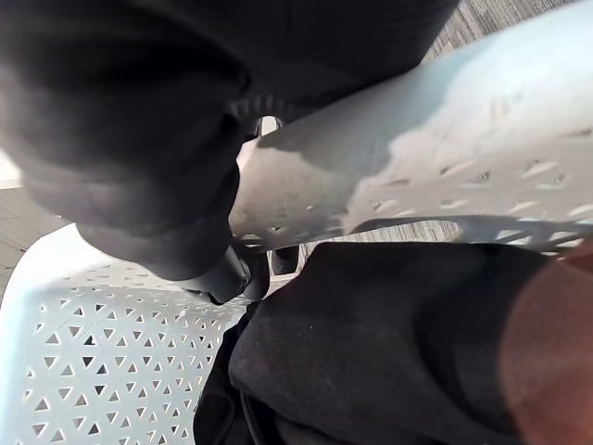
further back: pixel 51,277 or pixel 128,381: pixel 128,381
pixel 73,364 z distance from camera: 16cm
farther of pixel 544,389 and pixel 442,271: pixel 442,271
